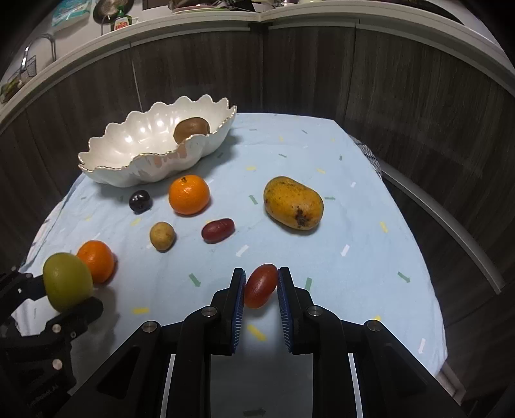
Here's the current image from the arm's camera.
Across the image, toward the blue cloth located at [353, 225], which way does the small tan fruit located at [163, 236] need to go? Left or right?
right
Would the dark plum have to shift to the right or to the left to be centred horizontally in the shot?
right
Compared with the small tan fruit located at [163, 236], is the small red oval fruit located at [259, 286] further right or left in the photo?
right
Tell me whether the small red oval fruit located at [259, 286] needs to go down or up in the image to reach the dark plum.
up
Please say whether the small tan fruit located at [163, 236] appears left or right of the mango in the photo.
left
